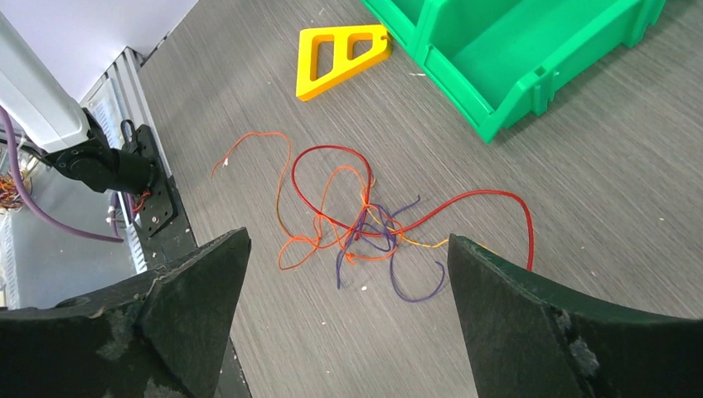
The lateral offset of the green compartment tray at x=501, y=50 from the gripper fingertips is 15 centimeters right.
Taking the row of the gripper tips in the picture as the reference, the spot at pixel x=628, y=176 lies above it.
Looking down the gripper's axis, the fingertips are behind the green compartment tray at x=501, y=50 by 26 centimeters.
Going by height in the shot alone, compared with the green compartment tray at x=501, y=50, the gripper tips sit lower.
